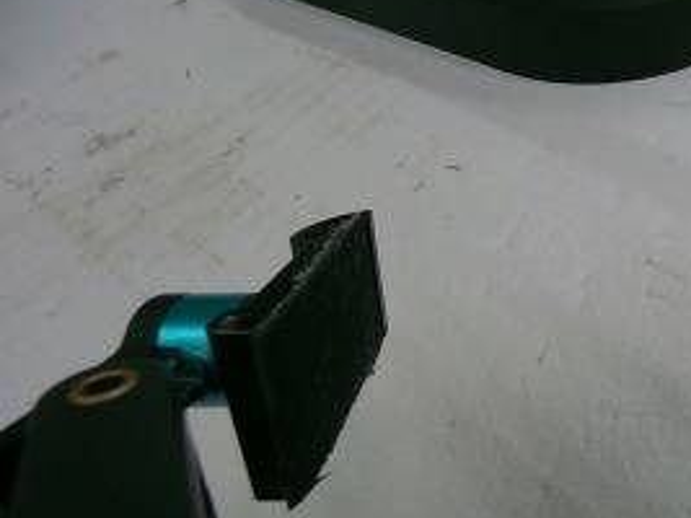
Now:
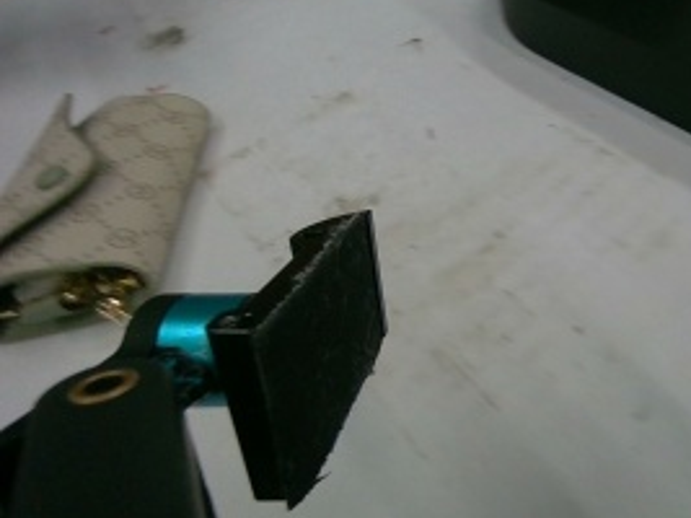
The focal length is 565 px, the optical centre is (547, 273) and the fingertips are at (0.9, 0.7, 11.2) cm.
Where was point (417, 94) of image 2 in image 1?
[179, 44]
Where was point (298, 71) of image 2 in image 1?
[65, 40]
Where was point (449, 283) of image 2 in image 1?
[191, 184]
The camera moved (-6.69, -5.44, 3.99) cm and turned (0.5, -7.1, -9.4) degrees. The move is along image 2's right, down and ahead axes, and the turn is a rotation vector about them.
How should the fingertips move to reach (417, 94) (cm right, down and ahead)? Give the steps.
Same point in image 1: (179, 44)
Lens distortion: small
Corrected for the turn = (179, 44) rotated by (-0.5, 7.1, 9.4) degrees = (310, 16)
Parallax in x = 310 − 417 = -107 px
Pixels from centre = 310 − 547 = -237 px
Depth = (focal length × move right − pixels from centre × move ahead) / parallax = (565 × (-6.69) − (-237) × 3.99) / (-107) = (-3779.85 − (-945.63)) / (-107) = -2834.22 / (-107) = 26.5 cm
Right of the camera = (x − centre x) × depth / focal length = (417 − 547) × 26.5 / 565 = -6.1 cm
Down from the camera = (y − centre y) × depth / focal length = (94 − 273) × 26.5 / 565 = -8.4 cm
Offset = (right, down, depth) − fingertips = (-6.1, -8.4, 26.5) − (0.9, 0.7, 11.2) = (-7.0, -9.1, 15.3) cm
Is that point where the fingertips would close? no
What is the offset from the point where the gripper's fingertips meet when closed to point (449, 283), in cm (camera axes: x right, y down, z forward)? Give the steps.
Same point in image 1: (191, 184)
Lens distortion: small
Corrected for the turn = (191, 184) rotated by (-0.5, 7.1, 9.4) degrees = (300, 147)
Parallax in x = 300 − 449 = -149 px
Pixels from centre = 300 − 547 = -247 px
Depth = (focal length × move right − pixels from centre × move ahead) / parallax = (565 × (-6.69) − (-247) × 3.99) / (-149) = (-3779.85 − (-985.53)) / (-149) = -2794.32 / (-149) = 18.8 cm
Right of the camera = (x − centre x) × depth / focal length = (449 − 547) × 18.8 / 565 = -3.3 cm
Down from the camera = (y − centre y) × depth / focal length = (283 − 273) × 18.8 / 565 = 0.3 cm
Offset = (right, down, depth) − fingertips = (-3.3, 0.3, 18.8) − (0.9, 0.7, 11.2) = (-4.2, -0.4, 7.6) cm
Is that point where the fingertips would close? no
